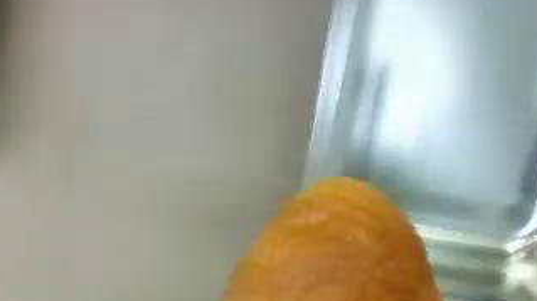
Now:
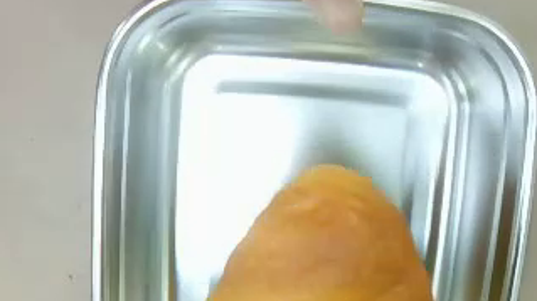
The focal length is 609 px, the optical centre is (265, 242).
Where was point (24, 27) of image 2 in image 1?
out of view
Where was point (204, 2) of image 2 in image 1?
out of view
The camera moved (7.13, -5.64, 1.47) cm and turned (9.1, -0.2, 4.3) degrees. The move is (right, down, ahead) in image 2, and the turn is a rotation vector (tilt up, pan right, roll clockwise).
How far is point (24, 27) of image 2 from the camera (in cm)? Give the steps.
Match in image 1: out of view, so can't triangulate
Estimated depth ≈ 21.1 cm
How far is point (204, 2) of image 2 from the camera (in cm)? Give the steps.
Match in image 1: out of view, so can't triangulate
Estimated depth ≈ 15.9 cm
